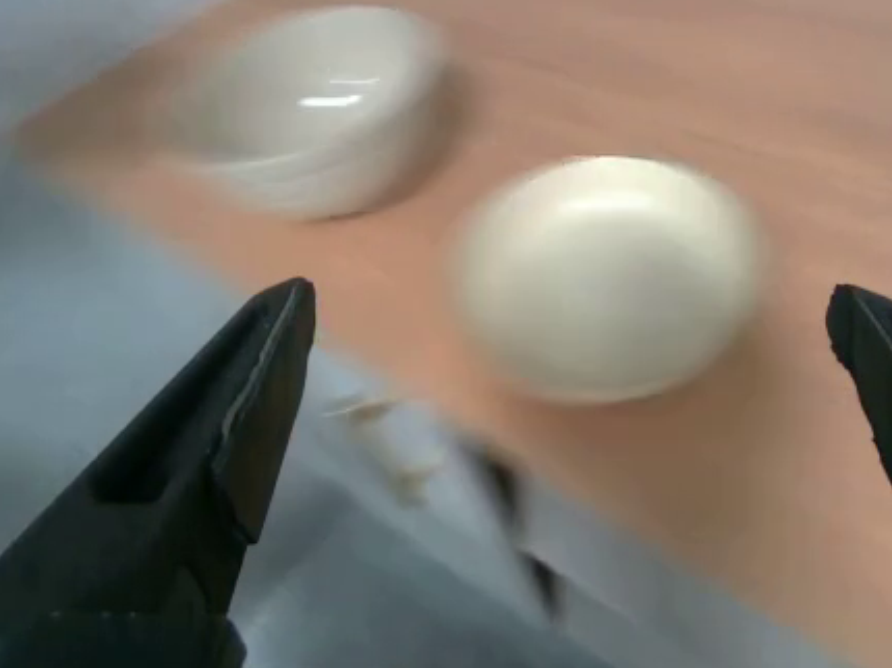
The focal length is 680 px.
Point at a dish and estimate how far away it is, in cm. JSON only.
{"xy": [606, 274], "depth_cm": 30.7}
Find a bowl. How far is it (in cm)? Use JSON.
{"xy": [314, 81], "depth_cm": 42.1}
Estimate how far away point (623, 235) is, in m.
0.319
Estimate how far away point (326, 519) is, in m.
1.112
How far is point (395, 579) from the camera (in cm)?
104.6
